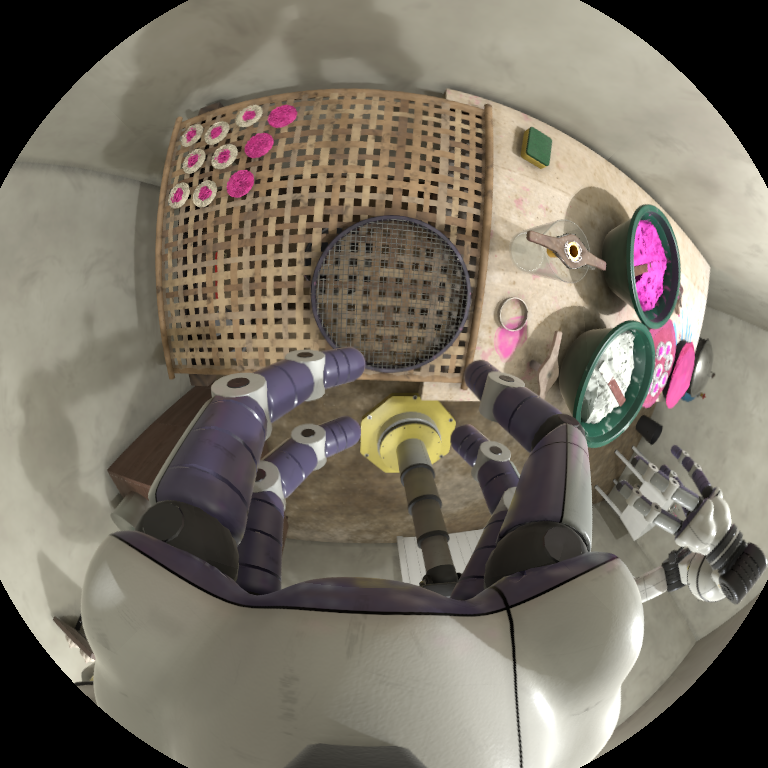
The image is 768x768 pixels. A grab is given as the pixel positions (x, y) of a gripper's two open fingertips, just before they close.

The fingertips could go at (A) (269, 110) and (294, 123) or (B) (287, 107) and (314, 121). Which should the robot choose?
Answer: A

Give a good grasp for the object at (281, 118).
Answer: [[264, 126], [300, 108]]

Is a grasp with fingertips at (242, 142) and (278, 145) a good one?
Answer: Yes

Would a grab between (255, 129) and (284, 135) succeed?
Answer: No

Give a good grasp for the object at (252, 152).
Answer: [[243, 158], [275, 132]]

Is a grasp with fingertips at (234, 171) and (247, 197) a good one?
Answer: Yes

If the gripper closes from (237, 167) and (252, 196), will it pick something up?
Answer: Yes

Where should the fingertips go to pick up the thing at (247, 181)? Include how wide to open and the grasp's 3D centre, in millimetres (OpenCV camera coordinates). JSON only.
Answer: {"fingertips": [[235, 170], [247, 197]], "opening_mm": 80, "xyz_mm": [-285, -400, 353]}

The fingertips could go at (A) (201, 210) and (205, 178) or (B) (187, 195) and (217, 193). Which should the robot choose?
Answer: A

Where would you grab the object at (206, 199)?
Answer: [[200, 211], [210, 177]]

